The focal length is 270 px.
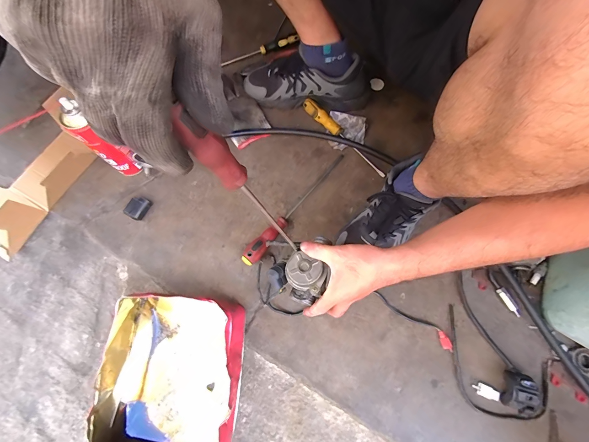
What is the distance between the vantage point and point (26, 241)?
21.84 inches

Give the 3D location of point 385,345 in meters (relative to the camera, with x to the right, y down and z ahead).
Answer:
(0.161, 0.220, 0.475)

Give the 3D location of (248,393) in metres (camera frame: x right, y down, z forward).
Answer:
(-0.079, 0.300, 0.467)

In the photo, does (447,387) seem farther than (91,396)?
No

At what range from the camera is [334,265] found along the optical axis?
1.195 feet

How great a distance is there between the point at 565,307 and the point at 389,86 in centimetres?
55.8

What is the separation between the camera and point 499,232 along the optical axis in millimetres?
286

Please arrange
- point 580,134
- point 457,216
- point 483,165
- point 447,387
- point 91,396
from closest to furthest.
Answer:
point 580,134, point 483,165, point 457,216, point 447,387, point 91,396

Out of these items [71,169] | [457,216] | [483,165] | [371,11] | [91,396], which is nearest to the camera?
[483,165]

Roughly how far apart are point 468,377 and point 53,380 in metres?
0.753

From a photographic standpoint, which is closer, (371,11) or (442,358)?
(371,11)

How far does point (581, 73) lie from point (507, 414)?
1.790 feet

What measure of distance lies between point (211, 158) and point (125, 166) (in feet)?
1.561

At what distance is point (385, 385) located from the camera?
45.3cm

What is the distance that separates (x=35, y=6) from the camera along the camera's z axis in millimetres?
100

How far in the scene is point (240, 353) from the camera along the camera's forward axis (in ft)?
1.528

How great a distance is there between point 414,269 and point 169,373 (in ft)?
1.501

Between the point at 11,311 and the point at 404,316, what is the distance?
2.556 feet

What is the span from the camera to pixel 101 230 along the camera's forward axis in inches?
21.55

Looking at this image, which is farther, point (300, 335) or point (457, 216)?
point (300, 335)

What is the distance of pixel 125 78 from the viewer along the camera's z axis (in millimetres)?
113

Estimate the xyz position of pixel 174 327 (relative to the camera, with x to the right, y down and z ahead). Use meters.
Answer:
(-0.221, 0.197, 0.495)

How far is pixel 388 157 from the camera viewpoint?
23.81 inches
